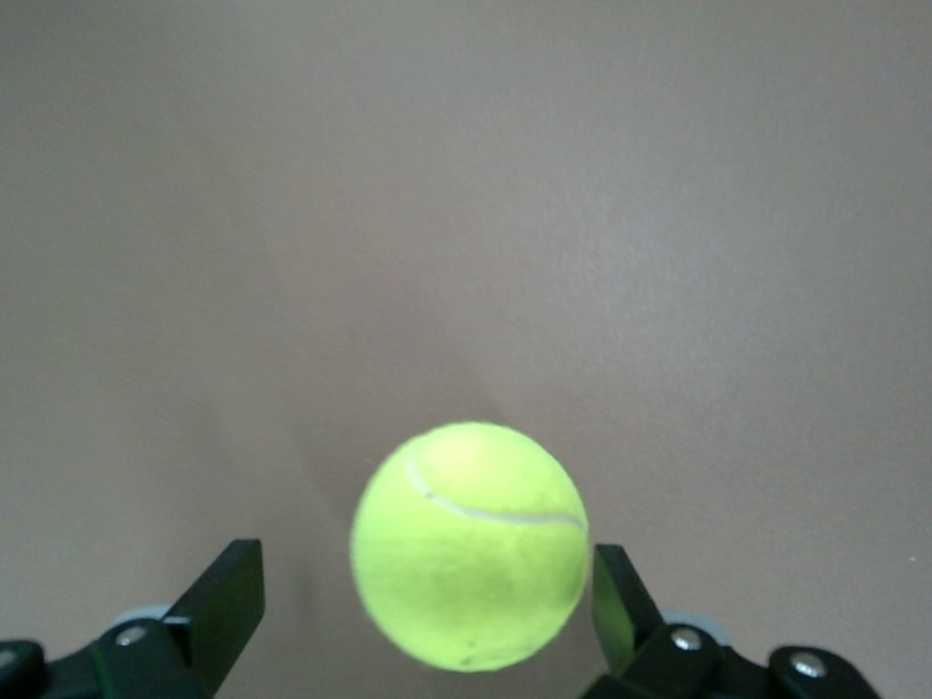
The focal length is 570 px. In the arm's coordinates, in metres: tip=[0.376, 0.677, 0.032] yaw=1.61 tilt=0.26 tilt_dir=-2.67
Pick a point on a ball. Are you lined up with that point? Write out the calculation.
Ball: pixel (471, 546)
Where the gripper would land: (432, 556)
Gap right in the picture: about 0.013 m
Gap up in the picture: about 0.006 m
Picture right, in the arm's axes = (cos(yaw), sin(yaw)) = (cos(1.61), sin(1.61)) = (-0.039, 0.999)
Picture up, in the arm's axes = (-sin(yaw), cos(yaw)) = (-0.999, -0.039)
Move = gap right * picture right + gap up * picture up = 0.013 * (-0.039, 0.999) + 0.006 * (-0.999, -0.039) = (-0.007, 0.013) m
New position = tip + move = (0.376, 0.677) + (-0.007, 0.013) = (0.369, 0.690) m
Length of the move = sqrt((-0.007)^2 + 0.013^2) = 0.015 m
Lined up (within 0.02 m)? 0.015 < 0.02, so yes
